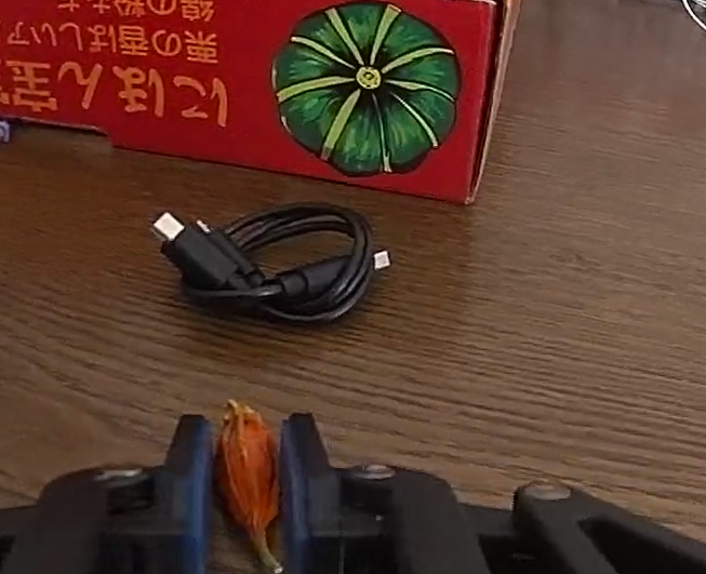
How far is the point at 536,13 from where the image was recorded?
0.440m

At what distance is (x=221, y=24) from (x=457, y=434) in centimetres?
14.4

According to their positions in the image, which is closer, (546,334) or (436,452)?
(436,452)

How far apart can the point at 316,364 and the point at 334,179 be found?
3.45 inches

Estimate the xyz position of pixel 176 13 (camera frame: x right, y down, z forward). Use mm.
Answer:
(-55, -87, 242)

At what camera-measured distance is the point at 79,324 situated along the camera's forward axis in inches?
8.20

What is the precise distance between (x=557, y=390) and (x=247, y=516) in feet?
0.295

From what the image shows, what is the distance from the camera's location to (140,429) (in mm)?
181

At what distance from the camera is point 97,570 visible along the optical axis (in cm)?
7.6

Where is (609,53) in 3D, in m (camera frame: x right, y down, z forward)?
(0.136, -0.119, 0.394)

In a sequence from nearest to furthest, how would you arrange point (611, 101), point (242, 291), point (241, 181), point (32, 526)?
point (32, 526) → point (242, 291) → point (241, 181) → point (611, 101)

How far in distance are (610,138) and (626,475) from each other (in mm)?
175

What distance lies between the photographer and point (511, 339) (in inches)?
8.47

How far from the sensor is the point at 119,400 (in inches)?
7.39

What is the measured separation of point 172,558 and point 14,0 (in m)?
0.230

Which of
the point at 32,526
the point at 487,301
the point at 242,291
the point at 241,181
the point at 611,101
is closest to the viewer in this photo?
the point at 32,526

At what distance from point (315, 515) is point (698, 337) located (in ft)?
0.533

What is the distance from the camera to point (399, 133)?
252mm

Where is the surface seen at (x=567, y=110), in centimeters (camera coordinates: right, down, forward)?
(9.3, -7.4, 33.1)

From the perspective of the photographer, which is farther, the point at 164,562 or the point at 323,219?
the point at 323,219

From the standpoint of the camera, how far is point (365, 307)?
0.222 meters

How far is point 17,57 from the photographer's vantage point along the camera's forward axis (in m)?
0.266

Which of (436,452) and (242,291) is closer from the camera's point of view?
(436,452)
